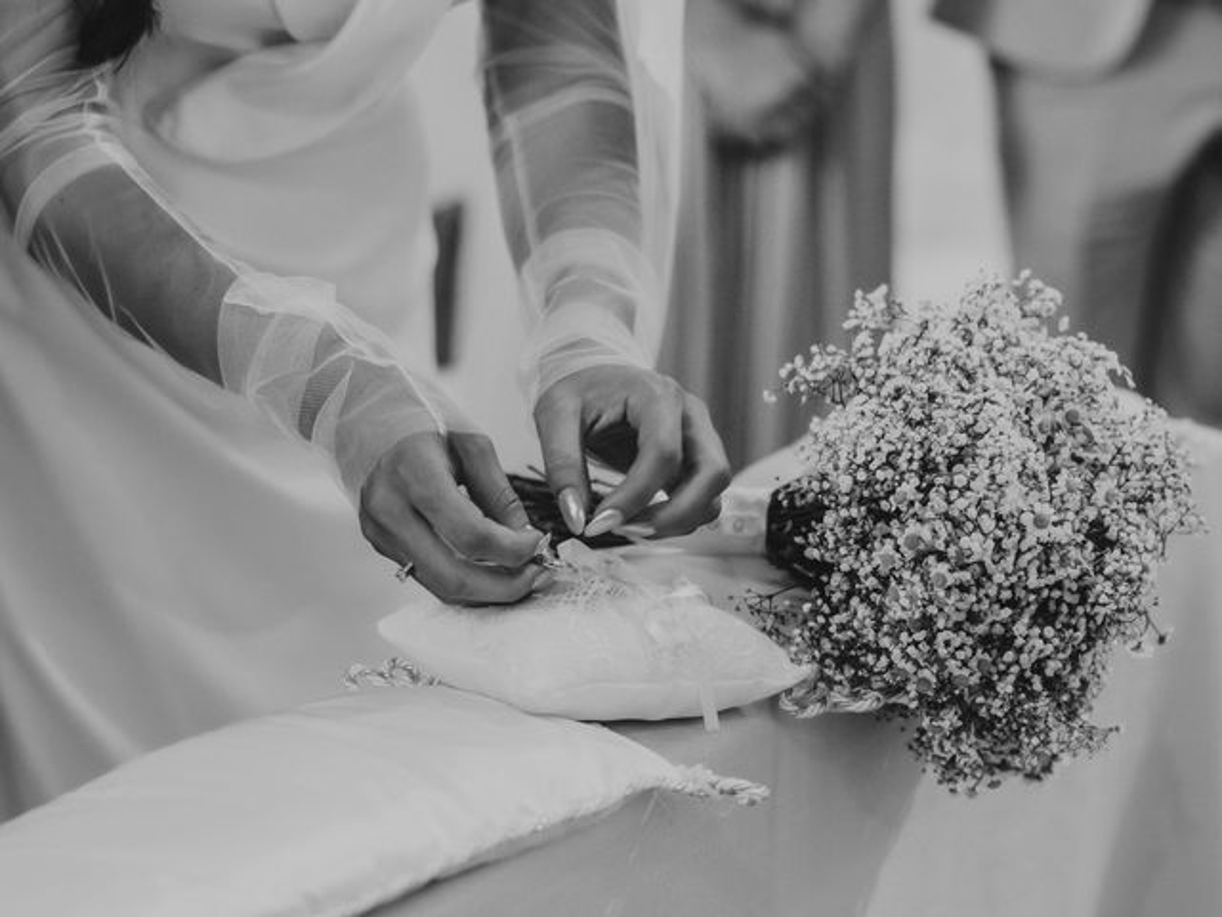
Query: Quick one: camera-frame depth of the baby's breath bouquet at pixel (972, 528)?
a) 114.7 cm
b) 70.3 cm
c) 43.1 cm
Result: a)
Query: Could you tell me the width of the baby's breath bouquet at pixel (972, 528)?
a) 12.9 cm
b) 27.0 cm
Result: b)
